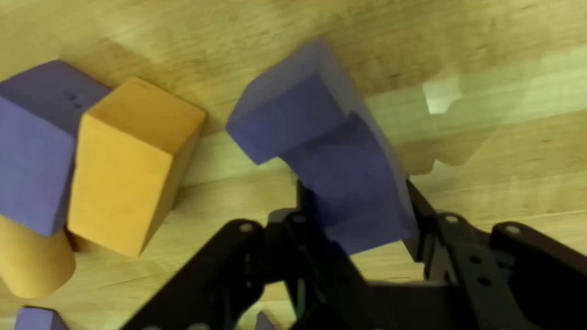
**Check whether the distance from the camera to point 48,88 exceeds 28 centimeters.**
No

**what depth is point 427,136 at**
Point 427,136 sits about 15.5 centimeters away.

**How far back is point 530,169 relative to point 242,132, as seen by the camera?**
by 3.0 centimeters

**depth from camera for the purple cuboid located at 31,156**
Close to 14.7 centimeters.

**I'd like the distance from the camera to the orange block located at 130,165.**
13.9 centimeters.

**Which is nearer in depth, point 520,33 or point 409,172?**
Point 520,33 is the nearer one.

